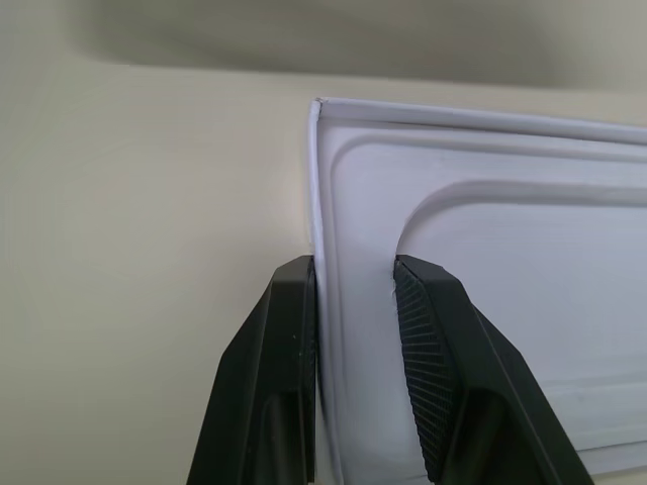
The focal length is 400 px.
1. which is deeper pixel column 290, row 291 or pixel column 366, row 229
pixel column 366, row 229
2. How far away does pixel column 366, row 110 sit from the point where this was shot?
4.0 inches.
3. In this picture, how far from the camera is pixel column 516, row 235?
Somewhere near 4.5 inches.
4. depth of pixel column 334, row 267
3.6 inches.
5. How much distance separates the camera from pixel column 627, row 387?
I'd estimate 4.1 inches.
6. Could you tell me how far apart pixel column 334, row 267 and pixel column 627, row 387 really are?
I get 3.4 inches.
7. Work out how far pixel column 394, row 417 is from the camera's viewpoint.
It's roughly 3.4 inches from the lens.
